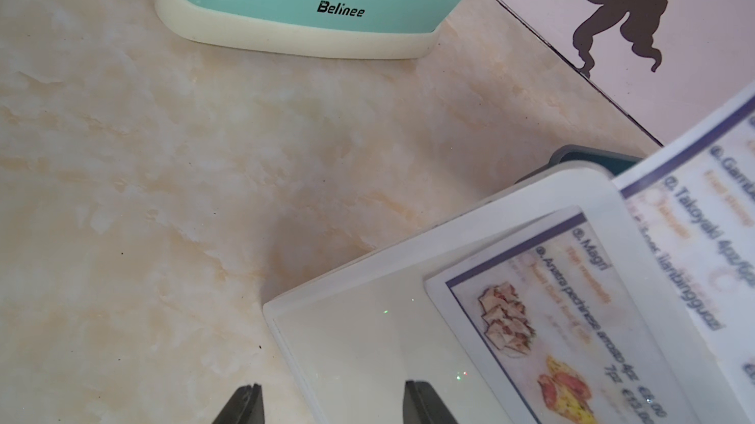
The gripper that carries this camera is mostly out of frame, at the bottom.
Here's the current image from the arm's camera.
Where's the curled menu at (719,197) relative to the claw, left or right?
Right.
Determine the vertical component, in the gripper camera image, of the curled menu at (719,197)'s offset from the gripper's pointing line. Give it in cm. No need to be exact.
Up 5 cm.
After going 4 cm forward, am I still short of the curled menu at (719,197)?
No.
